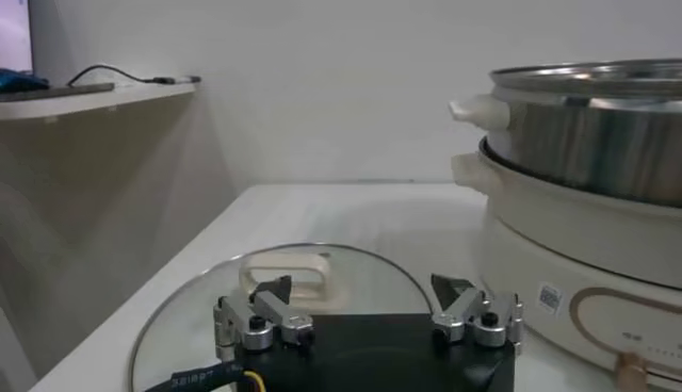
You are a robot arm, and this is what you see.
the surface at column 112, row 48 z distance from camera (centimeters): 69
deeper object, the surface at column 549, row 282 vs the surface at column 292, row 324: surface at column 549, row 282
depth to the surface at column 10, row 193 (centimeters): 83
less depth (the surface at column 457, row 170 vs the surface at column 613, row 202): surface at column 613, row 202
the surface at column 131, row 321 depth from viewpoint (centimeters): 36
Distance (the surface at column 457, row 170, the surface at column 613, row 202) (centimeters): 15
